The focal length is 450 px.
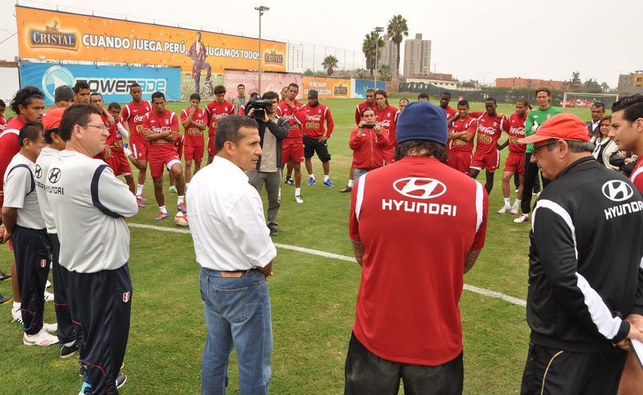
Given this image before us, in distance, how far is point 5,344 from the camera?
443 cm

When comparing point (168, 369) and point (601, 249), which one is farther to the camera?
point (168, 369)

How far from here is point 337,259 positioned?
669 centimetres

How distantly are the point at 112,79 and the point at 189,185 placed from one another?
35.0 meters

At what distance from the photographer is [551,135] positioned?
2545mm

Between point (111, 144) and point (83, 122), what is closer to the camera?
point (83, 122)

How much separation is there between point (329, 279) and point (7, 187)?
3.69 metres

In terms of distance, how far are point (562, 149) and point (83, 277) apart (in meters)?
3.32

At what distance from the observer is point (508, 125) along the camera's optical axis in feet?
32.6

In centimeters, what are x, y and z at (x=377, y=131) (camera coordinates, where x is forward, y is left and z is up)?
(841, -104, 124)

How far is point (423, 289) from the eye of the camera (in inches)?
85.0

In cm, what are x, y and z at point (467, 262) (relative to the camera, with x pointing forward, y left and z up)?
(252, -81, -36)

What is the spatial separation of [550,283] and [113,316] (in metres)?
3.00

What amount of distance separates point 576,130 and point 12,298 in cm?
609

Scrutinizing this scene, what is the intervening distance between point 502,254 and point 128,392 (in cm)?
562

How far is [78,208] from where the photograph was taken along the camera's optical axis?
3189mm

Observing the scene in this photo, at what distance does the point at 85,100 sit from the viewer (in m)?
7.21

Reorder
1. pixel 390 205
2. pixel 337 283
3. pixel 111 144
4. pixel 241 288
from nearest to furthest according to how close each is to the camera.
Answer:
1. pixel 390 205
2. pixel 241 288
3. pixel 337 283
4. pixel 111 144

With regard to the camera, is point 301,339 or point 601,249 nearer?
point 601,249

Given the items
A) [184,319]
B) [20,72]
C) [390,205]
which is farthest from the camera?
[20,72]

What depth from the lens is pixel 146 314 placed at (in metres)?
4.99

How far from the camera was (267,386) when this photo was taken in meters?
3.05

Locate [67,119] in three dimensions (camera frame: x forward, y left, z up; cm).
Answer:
(332, 186, 58)
